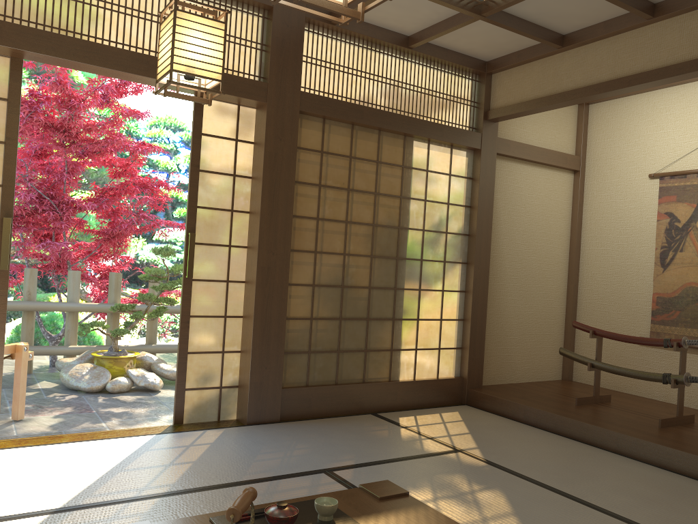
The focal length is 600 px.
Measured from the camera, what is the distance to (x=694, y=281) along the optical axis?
199 inches

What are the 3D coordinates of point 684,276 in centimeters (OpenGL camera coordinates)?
(285, -12, -513)

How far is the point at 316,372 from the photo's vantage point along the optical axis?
14.9 ft

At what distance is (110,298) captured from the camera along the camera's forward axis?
6.33 meters

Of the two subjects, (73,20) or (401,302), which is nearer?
(73,20)

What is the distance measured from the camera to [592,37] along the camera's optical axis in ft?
14.4

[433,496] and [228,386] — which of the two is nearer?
[433,496]

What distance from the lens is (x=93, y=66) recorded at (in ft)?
11.8

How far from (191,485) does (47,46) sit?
101 inches

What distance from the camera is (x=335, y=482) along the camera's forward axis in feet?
10.4

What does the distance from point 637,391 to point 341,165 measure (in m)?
3.37

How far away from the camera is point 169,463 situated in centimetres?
329

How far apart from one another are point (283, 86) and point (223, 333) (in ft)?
5.85

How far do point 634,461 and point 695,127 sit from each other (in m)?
2.96

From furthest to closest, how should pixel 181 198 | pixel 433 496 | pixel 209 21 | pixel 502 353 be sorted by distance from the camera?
1. pixel 181 198
2. pixel 502 353
3. pixel 433 496
4. pixel 209 21

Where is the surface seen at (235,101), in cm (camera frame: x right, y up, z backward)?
(-79, 111, -419)

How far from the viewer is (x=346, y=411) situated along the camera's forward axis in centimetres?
465

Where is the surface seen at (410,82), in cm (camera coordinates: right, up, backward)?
(50, 146, -495)

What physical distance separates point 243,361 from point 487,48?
125 inches

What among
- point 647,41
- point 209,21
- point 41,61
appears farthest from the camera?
point 647,41

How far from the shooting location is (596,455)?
3.95 m

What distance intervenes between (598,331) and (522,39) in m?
2.41
